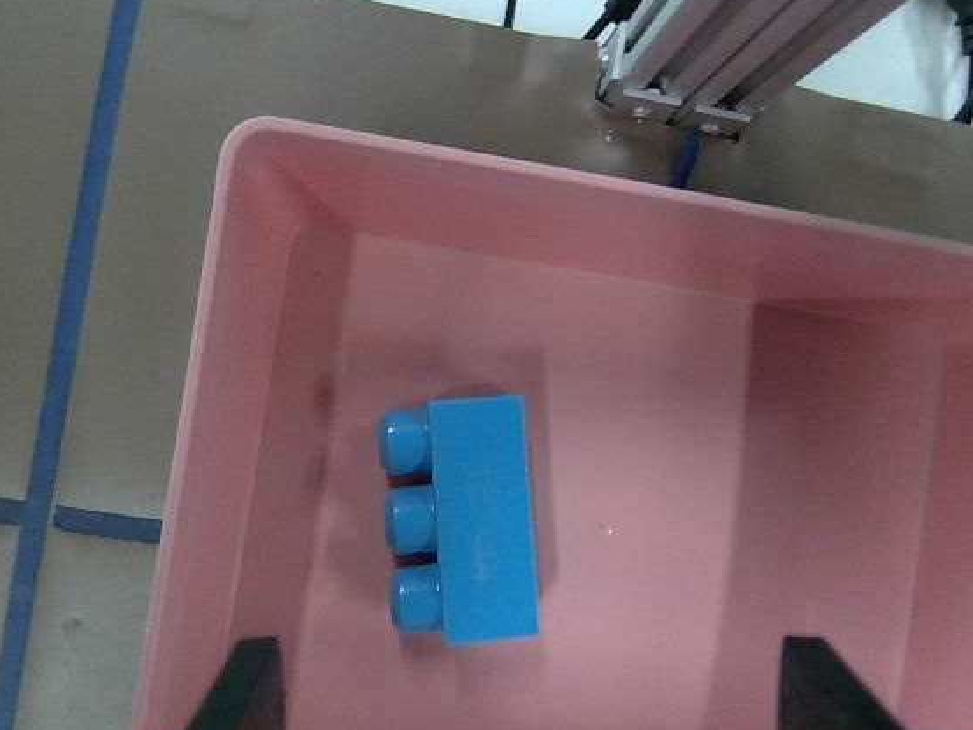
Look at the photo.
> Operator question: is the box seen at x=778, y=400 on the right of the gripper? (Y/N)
Y
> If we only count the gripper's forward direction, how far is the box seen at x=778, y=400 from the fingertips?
8.4 in
